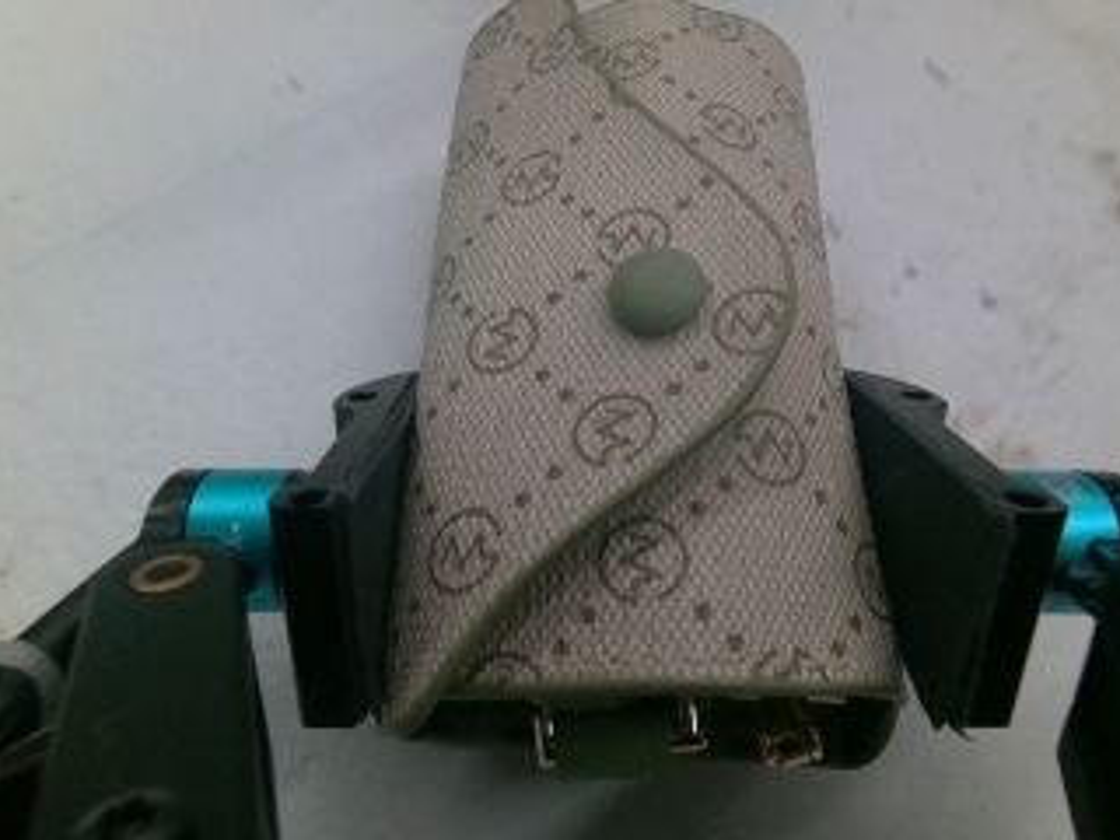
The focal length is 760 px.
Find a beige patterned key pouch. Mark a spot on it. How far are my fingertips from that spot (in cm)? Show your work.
Where the fingertips would meet: at (628, 470), depth ≈ 11.4 cm
Beige patterned key pouch: at (638, 561), depth ≈ 7.7 cm
Ahead = object depth - fingertip depth = 7.7 - 11.4 = -3.7 cm
Right of the fingertips ≈ -0.2 cm
Down from the fingertips ≈ 0.7 cm
Distance = √(ahead² + right² + down²) = √((-3.7)² + (-0.2)² + 0.7²) = 3.8 cm
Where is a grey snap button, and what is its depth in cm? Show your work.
Location: (659, 285)
Opposite edges: (610, 294), (705, 294)
Apparent size = 705 - 610 = 95 px
True size ≈ 1.1 cm
Depth = focal length · true size / apparent size = 760 · 1.1 / 95 = 8.8 cm
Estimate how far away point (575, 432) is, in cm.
8.1
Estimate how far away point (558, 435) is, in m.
0.082
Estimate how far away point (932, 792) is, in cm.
10.0
